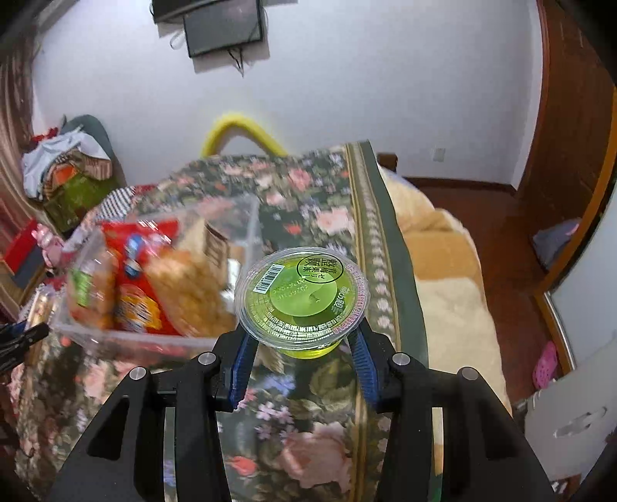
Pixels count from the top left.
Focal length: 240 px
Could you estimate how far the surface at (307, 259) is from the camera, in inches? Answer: The surface at (307, 259) sits about 4.3 inches away.
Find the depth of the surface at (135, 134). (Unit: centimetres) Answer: I'd say 109.7 centimetres.
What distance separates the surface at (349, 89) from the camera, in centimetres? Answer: About 102.8 centimetres.
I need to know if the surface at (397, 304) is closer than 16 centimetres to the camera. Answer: no
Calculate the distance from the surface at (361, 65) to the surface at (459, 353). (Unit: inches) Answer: That's roughly 52.3 inches.
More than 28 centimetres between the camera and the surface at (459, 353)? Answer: no
